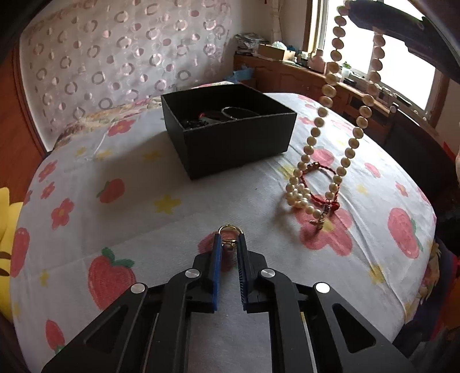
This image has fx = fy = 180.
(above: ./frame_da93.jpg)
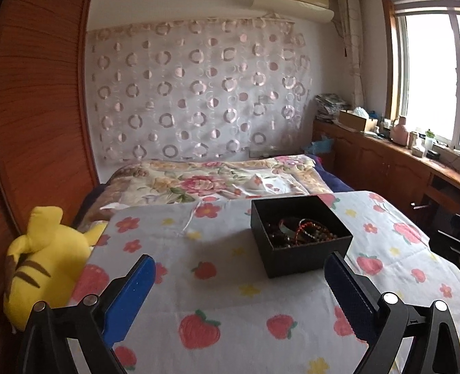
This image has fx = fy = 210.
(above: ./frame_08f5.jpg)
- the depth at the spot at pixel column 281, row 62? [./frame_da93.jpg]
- Roughly 1.252m from the viewpoint.
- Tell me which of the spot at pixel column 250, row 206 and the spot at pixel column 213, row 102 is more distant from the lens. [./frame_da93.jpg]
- The spot at pixel column 213, row 102, by depth.
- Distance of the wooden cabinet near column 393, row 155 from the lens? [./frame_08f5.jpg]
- It's about 1.161m away.
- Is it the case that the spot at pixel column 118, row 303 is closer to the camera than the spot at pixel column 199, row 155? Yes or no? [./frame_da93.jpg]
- yes
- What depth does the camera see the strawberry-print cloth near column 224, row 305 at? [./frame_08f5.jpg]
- About 0.231m from the camera.
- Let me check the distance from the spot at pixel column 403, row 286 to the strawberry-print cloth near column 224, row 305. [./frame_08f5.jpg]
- Around 0.275m.
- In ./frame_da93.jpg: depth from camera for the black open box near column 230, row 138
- 0.155m.
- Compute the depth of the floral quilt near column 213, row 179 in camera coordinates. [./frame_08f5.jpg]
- Roughly 1.239m from the viewpoint.
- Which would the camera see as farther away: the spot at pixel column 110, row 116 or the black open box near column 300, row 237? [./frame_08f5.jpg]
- Farther: the spot at pixel column 110, row 116
